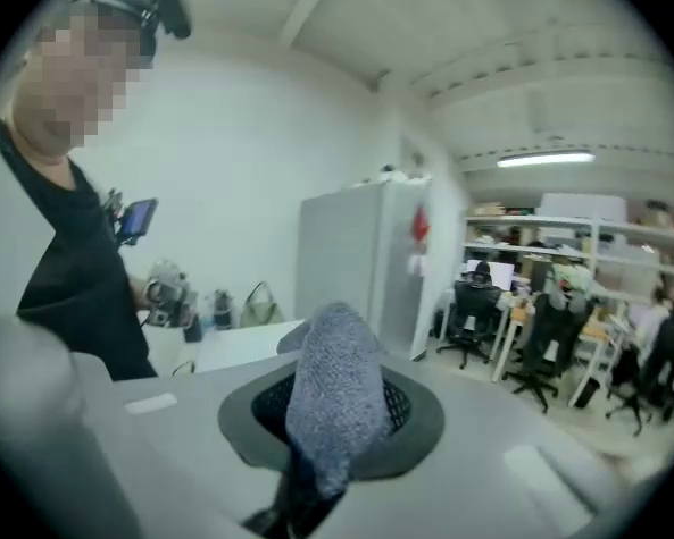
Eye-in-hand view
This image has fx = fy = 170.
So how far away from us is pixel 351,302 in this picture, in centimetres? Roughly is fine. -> 63 centimetres
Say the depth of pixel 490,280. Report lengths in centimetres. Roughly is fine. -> 131 centimetres
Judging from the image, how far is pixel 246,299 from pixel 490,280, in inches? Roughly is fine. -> 79 inches
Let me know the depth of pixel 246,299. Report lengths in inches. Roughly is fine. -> 34 inches
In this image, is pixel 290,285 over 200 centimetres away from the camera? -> Nope
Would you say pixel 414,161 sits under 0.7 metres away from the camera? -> Nope
